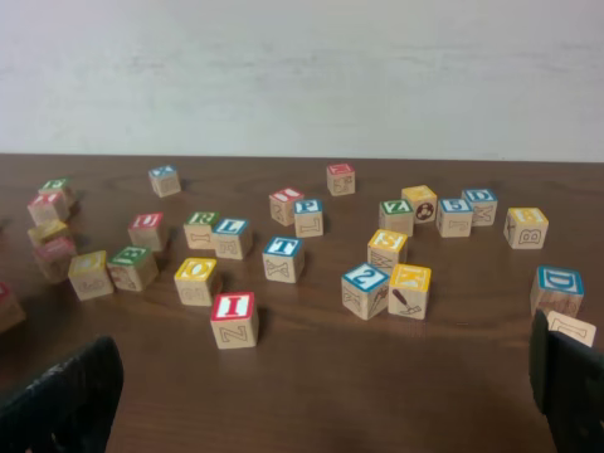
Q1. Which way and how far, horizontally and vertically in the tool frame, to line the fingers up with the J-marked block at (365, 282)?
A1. right: 1.3 inches, down: 4.1 inches

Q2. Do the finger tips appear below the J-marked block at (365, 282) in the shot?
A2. yes

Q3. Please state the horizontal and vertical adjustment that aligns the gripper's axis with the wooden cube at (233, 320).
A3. left: 2.6 inches, down: 4.5 inches

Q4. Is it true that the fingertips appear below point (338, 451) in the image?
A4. no

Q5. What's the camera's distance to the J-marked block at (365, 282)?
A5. 12.7 inches

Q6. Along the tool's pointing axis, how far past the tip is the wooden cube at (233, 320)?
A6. 6.6 inches

